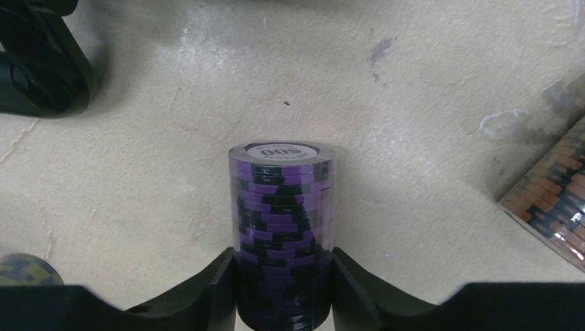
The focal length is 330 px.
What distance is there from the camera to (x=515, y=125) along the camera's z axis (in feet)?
0.442

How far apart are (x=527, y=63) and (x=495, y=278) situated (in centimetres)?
9.8

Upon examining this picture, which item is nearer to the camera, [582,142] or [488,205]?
[582,142]

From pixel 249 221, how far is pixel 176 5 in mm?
90

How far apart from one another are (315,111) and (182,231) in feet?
0.275

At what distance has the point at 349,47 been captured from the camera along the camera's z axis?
5.10 inches

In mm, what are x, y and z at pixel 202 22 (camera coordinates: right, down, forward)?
(-36, -57, 129)

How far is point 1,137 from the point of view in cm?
14.5

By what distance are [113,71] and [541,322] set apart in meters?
0.154

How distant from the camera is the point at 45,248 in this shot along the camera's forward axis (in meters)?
0.159

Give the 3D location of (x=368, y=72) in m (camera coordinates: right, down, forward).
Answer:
(0.031, -0.038, 0.132)

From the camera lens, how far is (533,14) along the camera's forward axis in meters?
0.124

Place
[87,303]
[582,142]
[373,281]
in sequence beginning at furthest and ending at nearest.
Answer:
[582,142] → [373,281] → [87,303]

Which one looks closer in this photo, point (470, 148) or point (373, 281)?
point (373, 281)

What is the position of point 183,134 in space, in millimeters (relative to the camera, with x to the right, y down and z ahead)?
(-48, -13, 141)

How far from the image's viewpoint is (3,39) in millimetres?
99

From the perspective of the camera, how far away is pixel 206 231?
0.153 meters

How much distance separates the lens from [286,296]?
0.112 m

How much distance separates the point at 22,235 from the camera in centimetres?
15.8

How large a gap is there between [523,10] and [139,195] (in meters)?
0.177

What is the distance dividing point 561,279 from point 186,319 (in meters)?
0.175

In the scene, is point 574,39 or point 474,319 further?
point 574,39

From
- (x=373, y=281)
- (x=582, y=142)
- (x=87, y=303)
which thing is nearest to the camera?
(x=87, y=303)
